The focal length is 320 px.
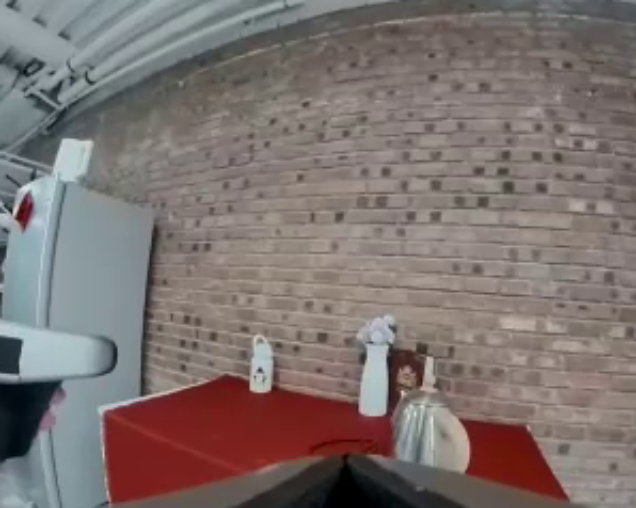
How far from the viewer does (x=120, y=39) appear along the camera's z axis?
1613 mm

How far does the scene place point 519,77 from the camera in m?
1.027

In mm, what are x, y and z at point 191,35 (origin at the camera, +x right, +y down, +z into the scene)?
(-691, -1189, 1571)

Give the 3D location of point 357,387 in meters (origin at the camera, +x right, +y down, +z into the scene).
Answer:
(0.138, 0.477, 1.082)

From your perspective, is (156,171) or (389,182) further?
(156,171)

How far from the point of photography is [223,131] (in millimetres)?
1548

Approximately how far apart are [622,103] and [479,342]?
104.2 centimetres

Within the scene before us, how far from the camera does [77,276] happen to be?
118.7 centimetres

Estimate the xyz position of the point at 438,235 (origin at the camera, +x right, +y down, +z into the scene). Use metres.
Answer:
(0.410, -0.069, 1.060)

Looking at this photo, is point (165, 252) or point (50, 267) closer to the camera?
point (50, 267)

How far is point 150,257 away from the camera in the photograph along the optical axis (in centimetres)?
162.6

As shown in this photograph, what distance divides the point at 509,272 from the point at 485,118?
56.7cm

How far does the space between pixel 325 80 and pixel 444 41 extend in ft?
1.718

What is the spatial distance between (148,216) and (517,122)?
1.649m

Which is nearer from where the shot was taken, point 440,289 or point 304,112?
point 440,289

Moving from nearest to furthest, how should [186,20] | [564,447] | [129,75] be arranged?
[564,447] → [186,20] → [129,75]

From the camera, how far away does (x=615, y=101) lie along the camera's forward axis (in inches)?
34.05

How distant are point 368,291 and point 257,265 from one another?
485mm

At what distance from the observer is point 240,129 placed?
150.3 centimetres

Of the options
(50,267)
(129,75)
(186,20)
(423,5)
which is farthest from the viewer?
(129,75)

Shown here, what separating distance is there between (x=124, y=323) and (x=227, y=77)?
52.33 inches

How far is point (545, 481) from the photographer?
1.616 feet

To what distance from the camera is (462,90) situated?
1110 mm
